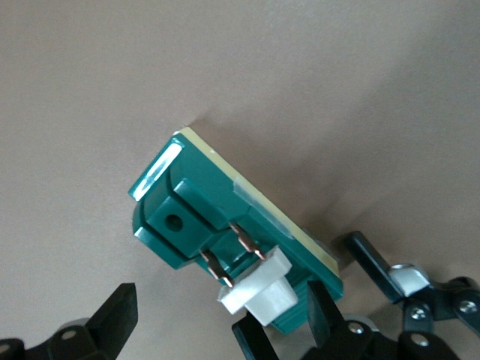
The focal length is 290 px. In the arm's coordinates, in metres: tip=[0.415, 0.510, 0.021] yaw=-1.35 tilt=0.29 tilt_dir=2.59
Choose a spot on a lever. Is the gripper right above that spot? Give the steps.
Lever: pixel (262, 295)
Where the gripper would land: (231, 263)
Error right in the image ≈ 0.025 m
Error up in the image ≈ 0.015 m, after correcting for the viewing angle (in raw pixels, the point is below the landing spot)
Image right, in the arm's axes = (cos(yaw), sin(yaw)) = (cos(-1.35), sin(-1.35)) = (0.219, -0.976)
Image up, in the arm's axes = (-sin(yaw), cos(yaw)) = (0.976, 0.219)
Move = error right × image right + error up × image up = 0.025 × (0.219, -0.976) + 0.015 × (0.976, 0.219) = (0.020, -0.021) m
Goal = tip + move = (0.415, 0.510) + (0.020, -0.021) = (0.435, 0.489) m
Distance to move = √(0.020² + (-0.021)²) = 0.029 m
Lined up (within 0.02 m)? 0.029 ≥ 0.02, so no
